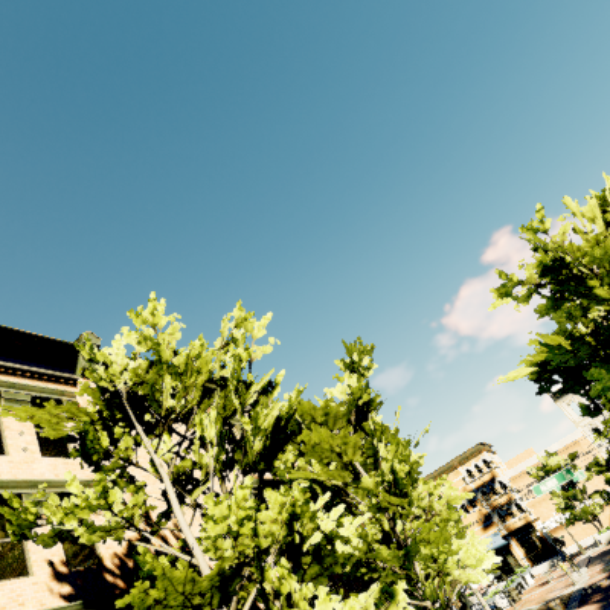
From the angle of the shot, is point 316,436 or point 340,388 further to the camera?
point 340,388

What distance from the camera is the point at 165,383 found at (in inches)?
377

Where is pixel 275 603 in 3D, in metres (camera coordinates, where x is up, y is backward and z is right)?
(-5.68, -8.54, -0.57)

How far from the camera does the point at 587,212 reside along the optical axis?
15.0 m

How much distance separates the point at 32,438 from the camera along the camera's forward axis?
38.3 ft

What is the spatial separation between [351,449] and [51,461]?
8793mm

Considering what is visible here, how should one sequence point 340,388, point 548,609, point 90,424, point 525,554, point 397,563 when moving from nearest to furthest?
point 90,424 → point 397,563 → point 340,388 → point 548,609 → point 525,554

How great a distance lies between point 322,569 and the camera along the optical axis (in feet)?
27.9

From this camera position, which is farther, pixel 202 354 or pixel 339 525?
pixel 202 354

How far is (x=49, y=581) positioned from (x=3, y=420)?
4263 mm

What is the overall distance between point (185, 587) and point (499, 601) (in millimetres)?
33918

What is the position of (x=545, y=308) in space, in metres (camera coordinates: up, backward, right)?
(-0.28, -14.73, 6.69)

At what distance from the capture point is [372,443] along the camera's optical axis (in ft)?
52.7

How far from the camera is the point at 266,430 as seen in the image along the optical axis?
33.5 ft

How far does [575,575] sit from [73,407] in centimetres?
3434

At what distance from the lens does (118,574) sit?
10.8 meters

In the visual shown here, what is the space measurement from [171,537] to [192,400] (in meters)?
5.30

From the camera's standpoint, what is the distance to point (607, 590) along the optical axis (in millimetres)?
22313

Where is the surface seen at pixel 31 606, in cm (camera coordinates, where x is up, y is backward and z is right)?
(-619, -872, -562)

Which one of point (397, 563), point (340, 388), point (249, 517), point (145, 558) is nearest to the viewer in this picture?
point (249, 517)

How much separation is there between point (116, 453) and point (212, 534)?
340 centimetres

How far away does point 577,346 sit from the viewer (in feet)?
45.4
